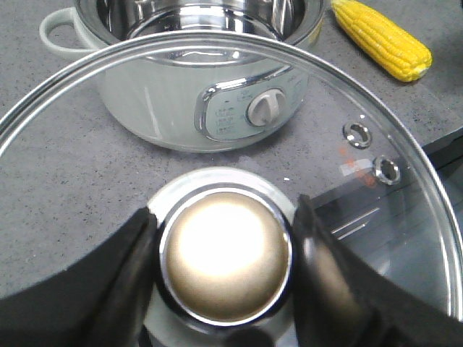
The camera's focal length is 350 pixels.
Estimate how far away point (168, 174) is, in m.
0.38
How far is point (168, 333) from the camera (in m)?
0.10
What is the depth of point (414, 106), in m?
0.46
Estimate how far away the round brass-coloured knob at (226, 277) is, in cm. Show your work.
Actual size ≈ 3.8 cm
Opposite edges: (226, 191), (226, 325)
Size in the image = 325 - 191 = 134 px
Depth = focal length * actual size / size in the image = 350 * 3.8 / 134 = 9.9 cm
